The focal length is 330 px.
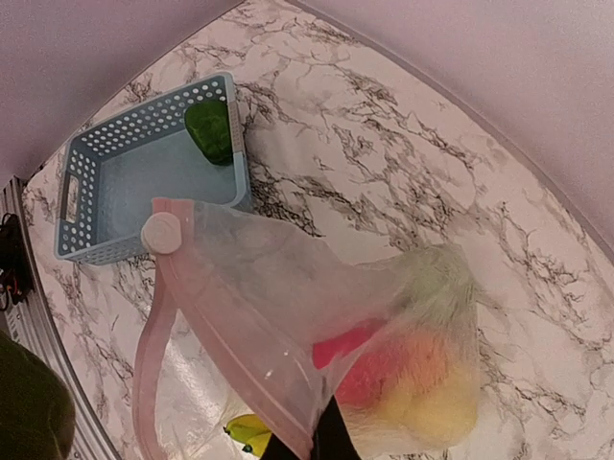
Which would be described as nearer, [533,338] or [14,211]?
[533,338]

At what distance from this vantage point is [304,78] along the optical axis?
1.602ft

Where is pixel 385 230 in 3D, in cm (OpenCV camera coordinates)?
(10.3, 0.4, 38.9)

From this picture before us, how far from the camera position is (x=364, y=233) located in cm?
39.3

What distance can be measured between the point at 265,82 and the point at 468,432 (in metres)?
0.569

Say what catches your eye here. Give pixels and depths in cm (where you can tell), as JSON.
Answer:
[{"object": "small white round slider", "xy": [160, 233]}, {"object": "narrow pinkish closure strip", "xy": [221, 333]}, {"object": "blue-grey slotted plastic basket", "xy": [144, 113], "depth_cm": 43.8}]

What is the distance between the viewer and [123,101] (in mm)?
562

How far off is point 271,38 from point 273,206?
0.337 m

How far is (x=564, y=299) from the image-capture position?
31.7 cm

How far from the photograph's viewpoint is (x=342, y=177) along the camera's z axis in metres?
0.421

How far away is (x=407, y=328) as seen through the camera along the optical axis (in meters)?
0.338

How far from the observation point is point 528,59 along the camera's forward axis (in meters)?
0.292

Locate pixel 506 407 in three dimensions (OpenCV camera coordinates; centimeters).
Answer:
(24.2, 21.1, 29.4)

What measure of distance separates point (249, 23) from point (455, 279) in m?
0.582

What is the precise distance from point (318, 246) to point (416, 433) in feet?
0.819

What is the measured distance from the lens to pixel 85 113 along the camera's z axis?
58.3cm

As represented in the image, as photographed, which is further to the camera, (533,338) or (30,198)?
(30,198)

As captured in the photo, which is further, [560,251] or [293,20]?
[293,20]
